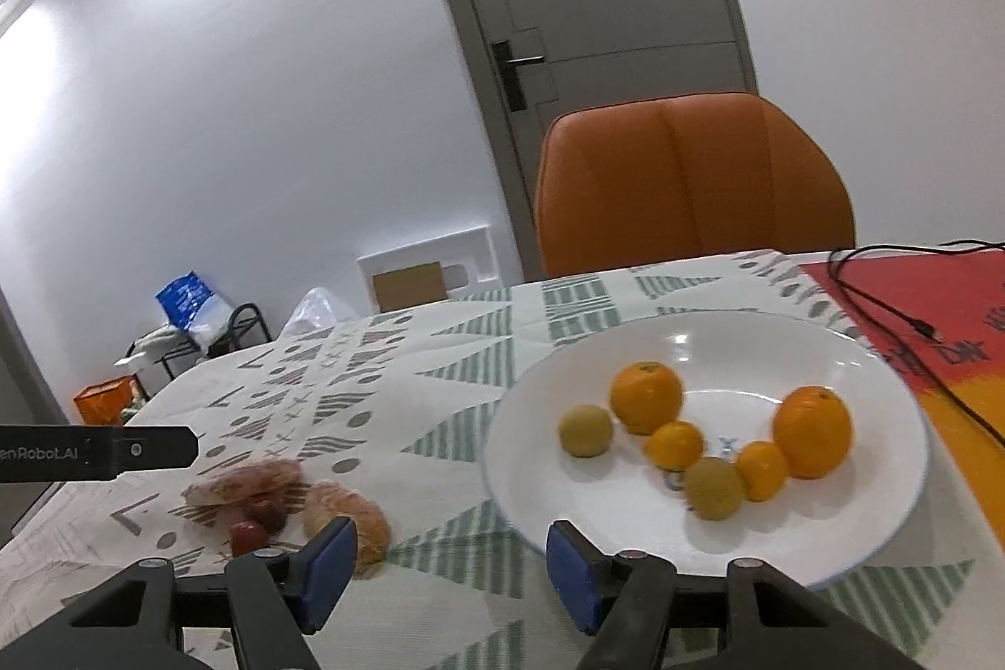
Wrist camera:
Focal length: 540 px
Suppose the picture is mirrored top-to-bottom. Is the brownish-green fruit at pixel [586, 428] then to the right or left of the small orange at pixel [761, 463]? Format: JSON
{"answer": "left"}
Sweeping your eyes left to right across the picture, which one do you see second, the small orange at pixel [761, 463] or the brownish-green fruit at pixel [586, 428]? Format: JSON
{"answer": "the small orange"}
